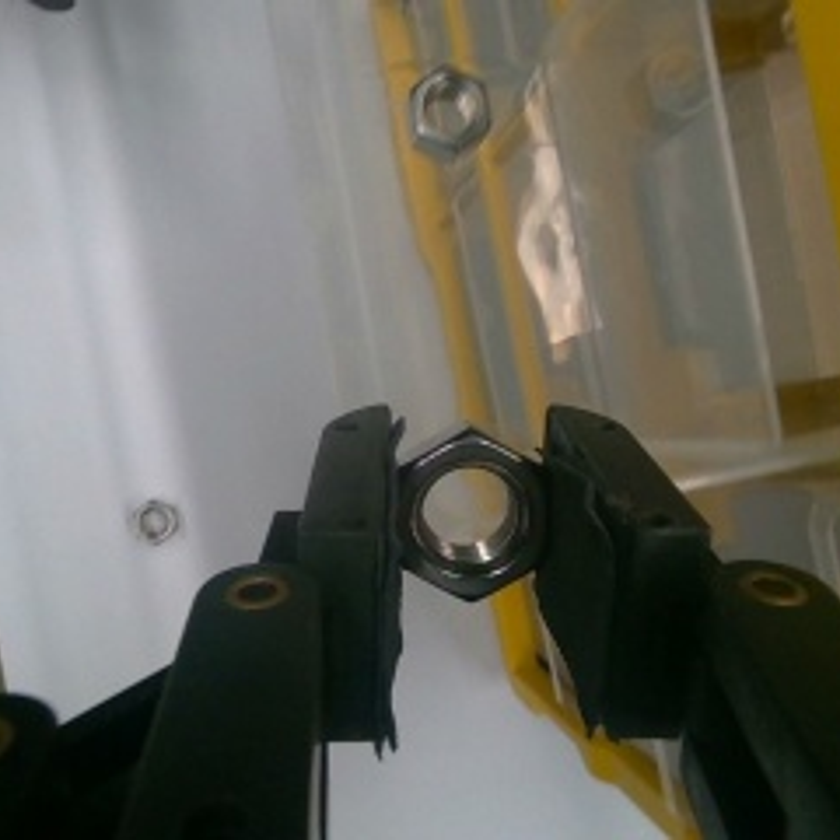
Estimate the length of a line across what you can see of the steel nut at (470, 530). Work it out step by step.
True span ≈ 2.4 cm
Edges: (470, 428), (470, 600)
Span in the image = 600 - 428 = 172 px
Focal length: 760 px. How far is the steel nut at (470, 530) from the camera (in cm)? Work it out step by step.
Depth = focal length * true span / span in the image = 760 * 2.4 / 172 = 10.6 cm
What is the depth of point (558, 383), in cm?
29.5
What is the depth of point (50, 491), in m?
0.392
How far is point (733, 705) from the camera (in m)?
0.065
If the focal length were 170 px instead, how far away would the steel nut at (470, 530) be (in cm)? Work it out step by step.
Depth = focal length * true span / span in the image = 170 * 2.4 / 172 = 2.4 cm
